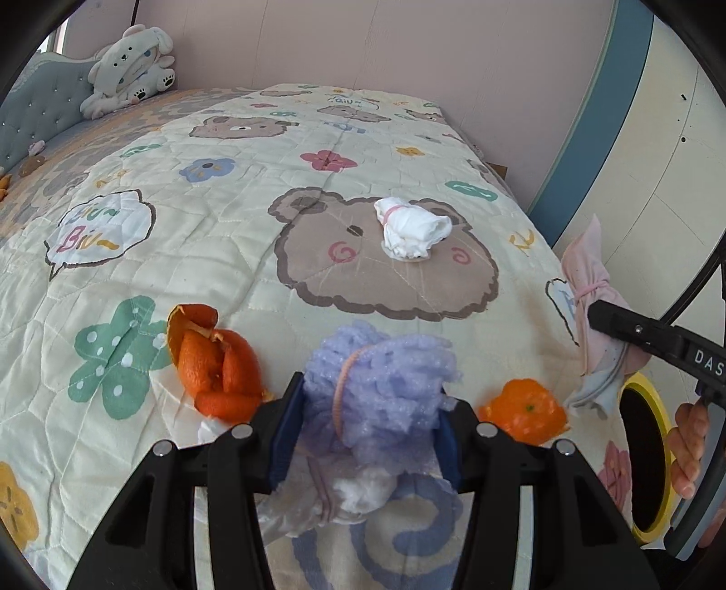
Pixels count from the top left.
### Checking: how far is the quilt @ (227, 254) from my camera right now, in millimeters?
The depth is 201 millimeters.

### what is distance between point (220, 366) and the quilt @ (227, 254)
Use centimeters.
It's about 11.6 centimeters.

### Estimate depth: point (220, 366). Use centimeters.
Close to 11.8 centimeters.

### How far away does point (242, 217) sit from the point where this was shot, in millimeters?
Estimated at 236 millimeters.

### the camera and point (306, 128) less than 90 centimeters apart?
yep

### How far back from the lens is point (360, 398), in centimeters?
Somewhere near 9.2 centimeters.

